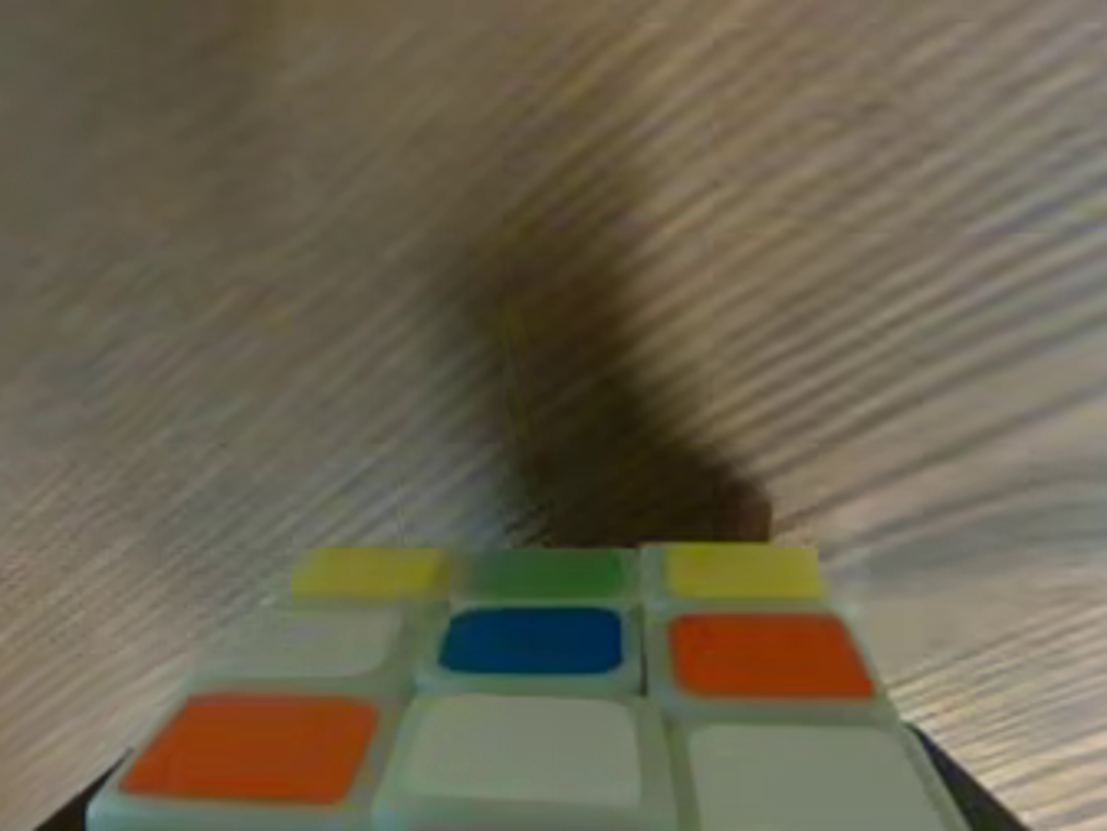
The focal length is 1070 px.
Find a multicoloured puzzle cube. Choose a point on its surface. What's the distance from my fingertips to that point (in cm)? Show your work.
Where the fingertips would meet: pixel (491, 791), depth ~ 9.5 cm
Multicoloured puzzle cube: pixel (537, 770), depth ~ 6.9 cm
Ahead = object depth - fingertip depth = 6.9 - 9.5 = -2.6 cm
Right of the fingertips ~ 0.3 cm
Down from the fingertips ~ -1.1 cm
Total distance = sqrt(ahead**2 + right**2 + down**2) = sqrt((-2.6)**2 + 0.3**2 + (-1.1)**2) = 2.8 cm
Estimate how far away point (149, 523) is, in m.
0.162
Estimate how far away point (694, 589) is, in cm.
9.9
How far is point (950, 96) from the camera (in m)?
0.099
